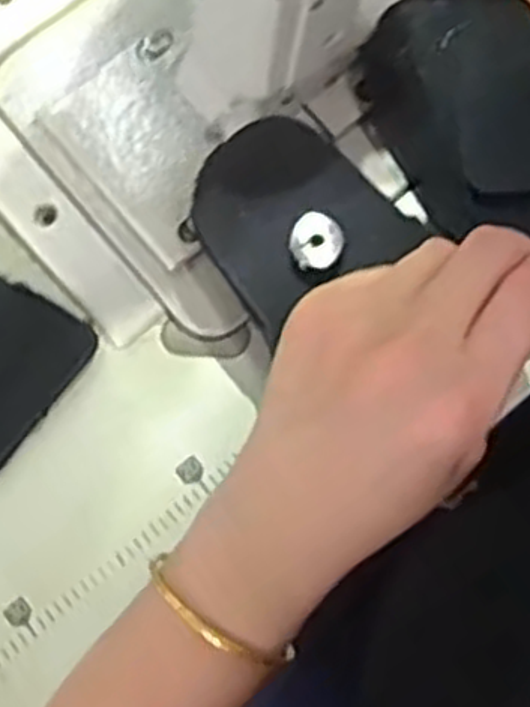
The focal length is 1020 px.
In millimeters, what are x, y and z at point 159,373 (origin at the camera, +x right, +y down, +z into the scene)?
(-50, 9, 483)

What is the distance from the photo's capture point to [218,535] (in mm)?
333

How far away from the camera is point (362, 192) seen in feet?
1.494

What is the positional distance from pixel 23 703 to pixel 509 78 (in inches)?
14.16

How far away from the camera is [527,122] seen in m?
0.477

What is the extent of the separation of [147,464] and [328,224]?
0.448 ft

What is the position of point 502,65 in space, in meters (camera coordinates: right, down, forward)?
(0.111, -0.135, 0.488)

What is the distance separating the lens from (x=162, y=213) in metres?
0.488

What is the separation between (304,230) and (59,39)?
169mm

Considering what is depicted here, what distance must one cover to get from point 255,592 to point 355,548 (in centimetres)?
3.5

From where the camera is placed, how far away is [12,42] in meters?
0.511

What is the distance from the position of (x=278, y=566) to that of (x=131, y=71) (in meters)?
0.274

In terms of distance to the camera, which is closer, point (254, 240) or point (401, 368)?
point (401, 368)

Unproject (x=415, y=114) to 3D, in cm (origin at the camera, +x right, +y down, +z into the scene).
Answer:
(7.0, -11.2, 48.6)

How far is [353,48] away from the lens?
0.492 metres

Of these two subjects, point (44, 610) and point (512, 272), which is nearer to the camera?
point (512, 272)

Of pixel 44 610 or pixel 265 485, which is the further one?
pixel 44 610

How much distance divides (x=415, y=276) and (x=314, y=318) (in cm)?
3.5

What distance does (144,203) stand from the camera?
0.489 m

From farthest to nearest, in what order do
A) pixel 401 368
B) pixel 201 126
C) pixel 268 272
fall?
pixel 201 126 > pixel 268 272 > pixel 401 368

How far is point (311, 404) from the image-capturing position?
0.321 m

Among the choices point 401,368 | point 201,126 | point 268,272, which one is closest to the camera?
point 401,368

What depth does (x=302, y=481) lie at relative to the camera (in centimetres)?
32.0
